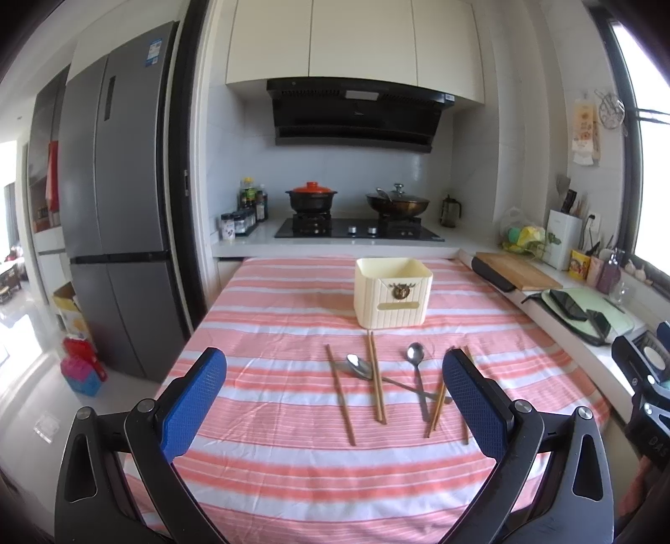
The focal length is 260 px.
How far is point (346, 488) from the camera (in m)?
0.236
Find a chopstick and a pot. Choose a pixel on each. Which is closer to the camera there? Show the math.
Chopstick: pixel (336, 378), depth ≈ 42.8 cm
Pot: pixel (308, 199), depth ≈ 115.0 cm
Comparison: 42.8 < 115.0
Answer: chopstick
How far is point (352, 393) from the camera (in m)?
0.396
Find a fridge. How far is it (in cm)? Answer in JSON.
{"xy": [115, 218], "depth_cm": 82.8}
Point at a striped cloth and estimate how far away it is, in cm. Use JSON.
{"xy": [271, 465], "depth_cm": 26.2}
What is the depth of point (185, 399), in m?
0.072
